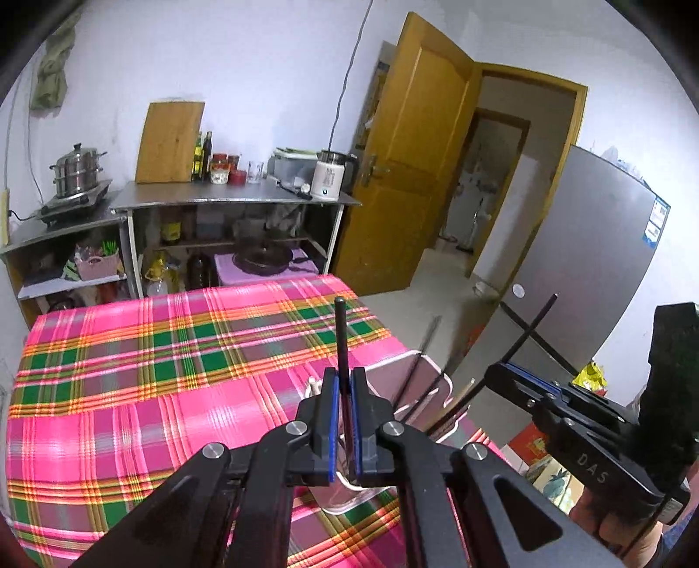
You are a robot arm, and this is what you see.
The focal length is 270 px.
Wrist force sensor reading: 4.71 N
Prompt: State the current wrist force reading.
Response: 4.71 N

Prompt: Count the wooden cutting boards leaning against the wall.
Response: There is one wooden cutting board leaning against the wall.

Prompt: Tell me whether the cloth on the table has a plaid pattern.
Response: Yes, it does.

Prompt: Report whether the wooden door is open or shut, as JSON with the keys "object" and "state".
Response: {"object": "wooden door", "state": "open"}

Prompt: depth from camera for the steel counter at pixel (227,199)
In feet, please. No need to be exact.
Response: 3 feet.

